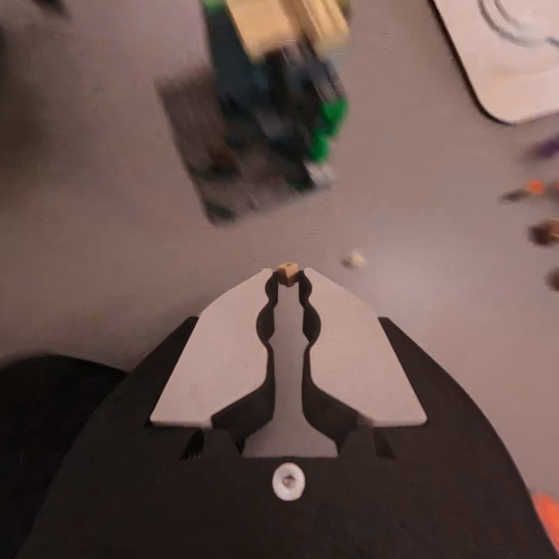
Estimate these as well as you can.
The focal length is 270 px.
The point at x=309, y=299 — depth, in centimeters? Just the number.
10.3
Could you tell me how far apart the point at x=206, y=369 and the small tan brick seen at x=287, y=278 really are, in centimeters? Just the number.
7.2
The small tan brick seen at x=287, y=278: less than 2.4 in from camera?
no
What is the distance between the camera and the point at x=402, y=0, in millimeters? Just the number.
268
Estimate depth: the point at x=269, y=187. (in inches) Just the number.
8.5
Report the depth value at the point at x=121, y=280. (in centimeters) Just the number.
20.3
